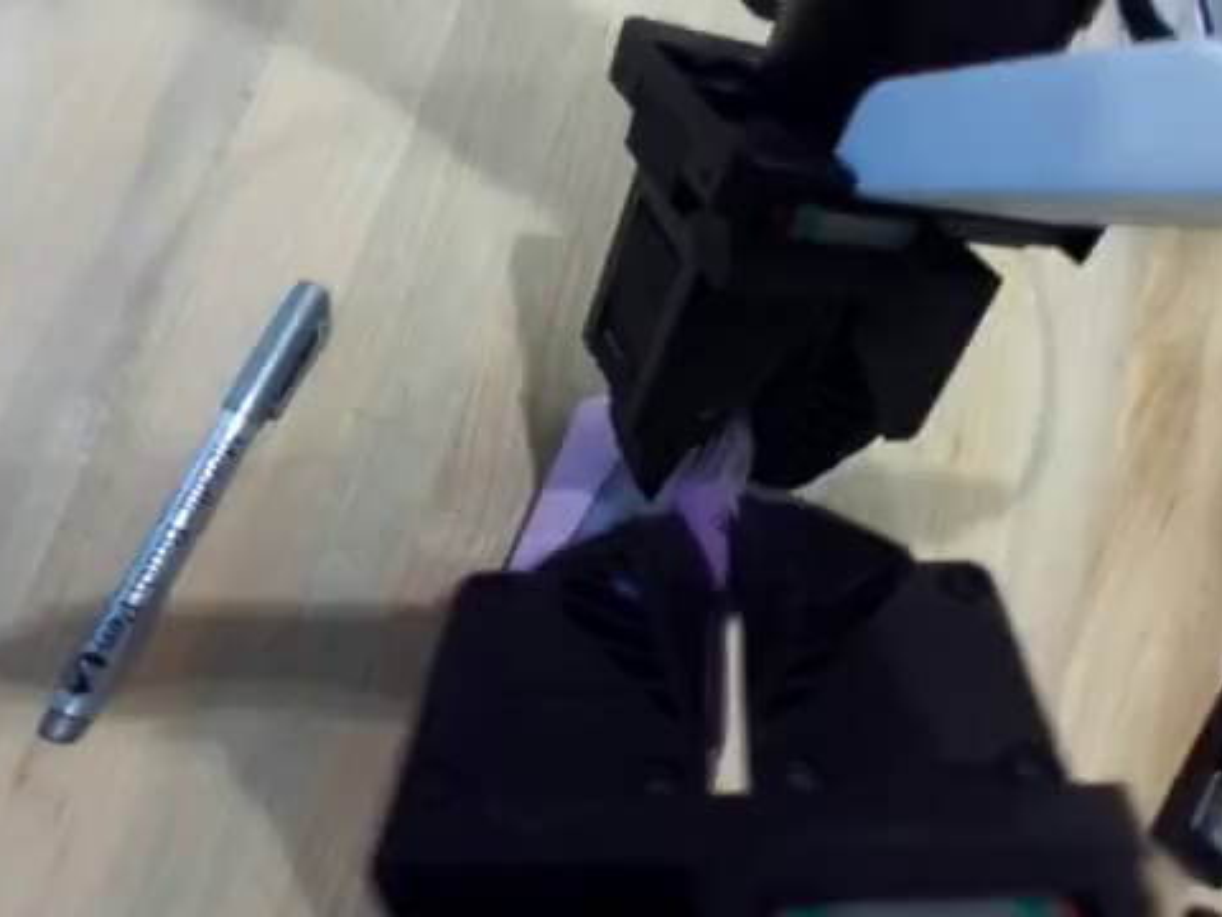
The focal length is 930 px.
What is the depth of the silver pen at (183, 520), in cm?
25.2
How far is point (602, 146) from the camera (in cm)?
33.5
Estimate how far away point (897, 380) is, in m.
0.237
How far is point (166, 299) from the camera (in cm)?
27.4
